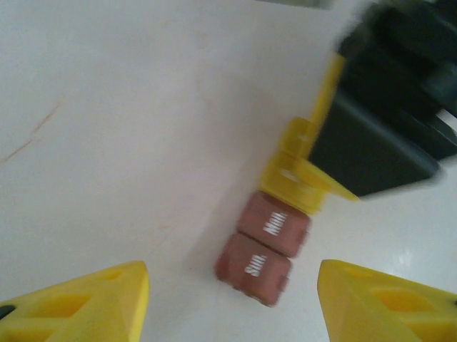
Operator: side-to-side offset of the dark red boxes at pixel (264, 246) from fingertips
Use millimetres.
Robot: 19 to the right
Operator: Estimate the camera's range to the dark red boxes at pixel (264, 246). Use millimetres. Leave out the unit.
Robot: 162
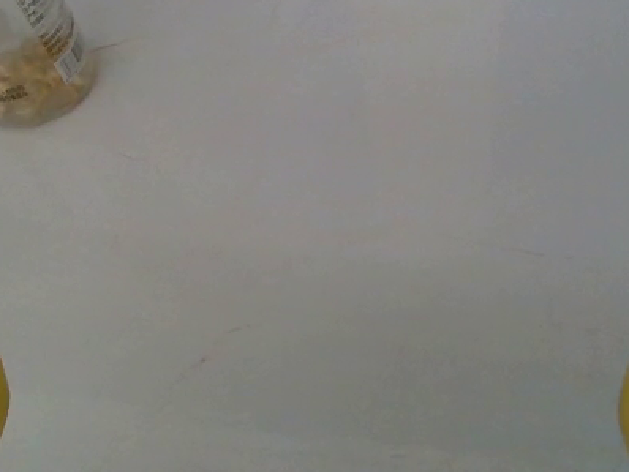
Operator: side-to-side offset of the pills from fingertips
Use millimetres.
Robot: 105 to the left
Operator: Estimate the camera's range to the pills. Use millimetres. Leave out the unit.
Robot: 232
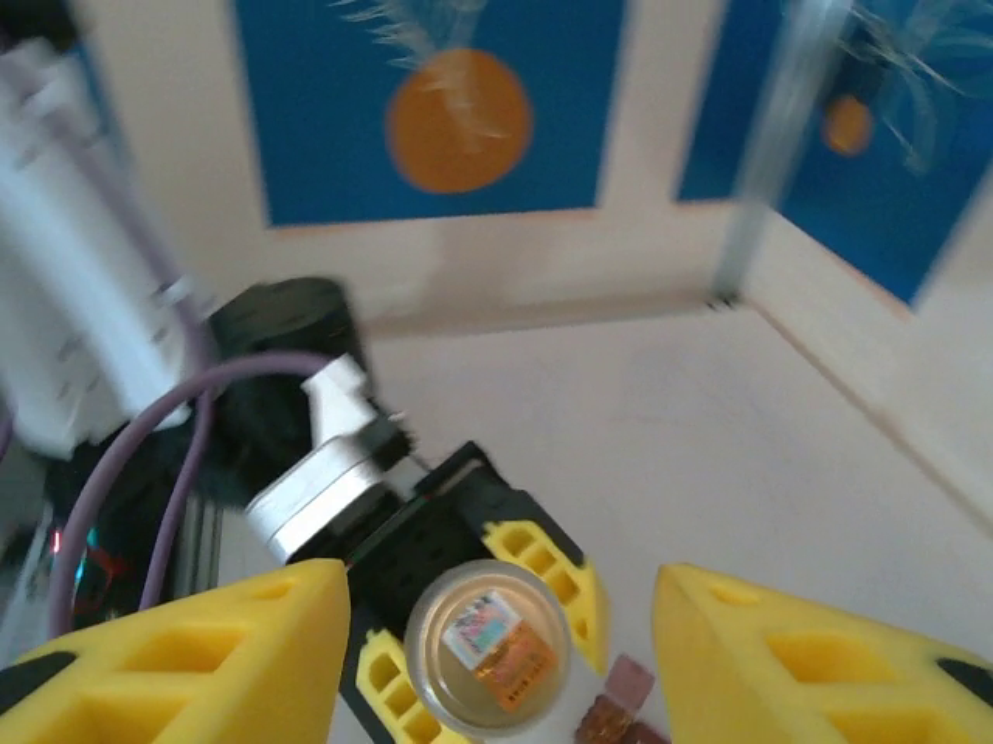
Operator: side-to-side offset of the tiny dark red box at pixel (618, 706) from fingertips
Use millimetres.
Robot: 83 to the right
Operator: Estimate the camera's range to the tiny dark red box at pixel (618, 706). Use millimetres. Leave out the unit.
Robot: 417
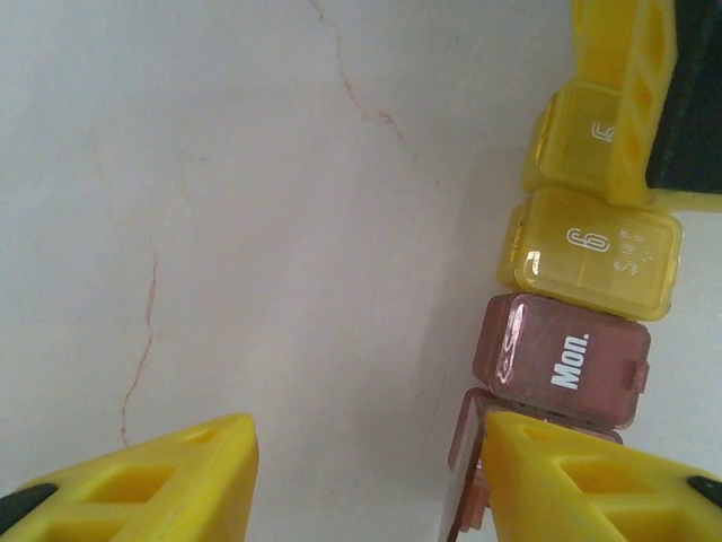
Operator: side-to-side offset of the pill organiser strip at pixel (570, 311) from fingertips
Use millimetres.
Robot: 53 to the right
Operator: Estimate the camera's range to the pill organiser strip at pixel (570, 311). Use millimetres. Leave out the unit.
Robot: 115
